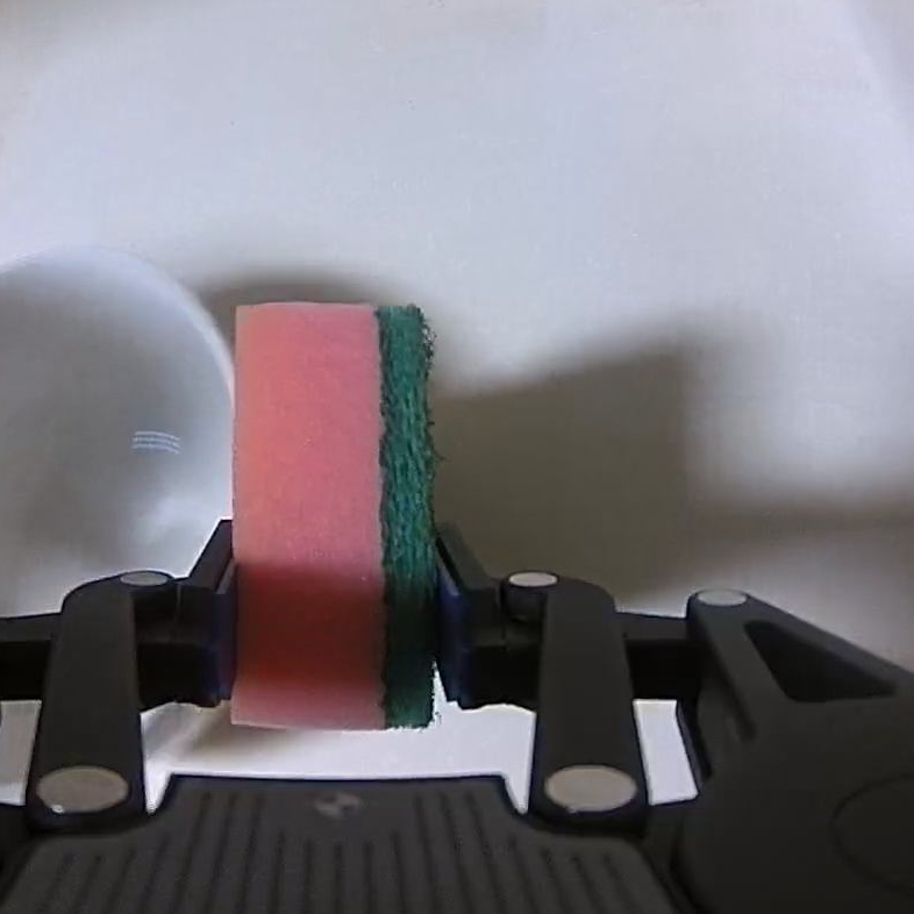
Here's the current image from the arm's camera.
Report the depth value at the bowl at 59,419.
26.2cm
Report the depth value at the sponge at 335,512.
11.7cm
Guess the length of the sponge at 335,512.
6.2cm
Looking at the picture, what's the actual width of the sponge at 335,512?
2.8cm
How much distance lies between the bowl at 59,419 and the sponge at 335,512, point to point?
16.8cm
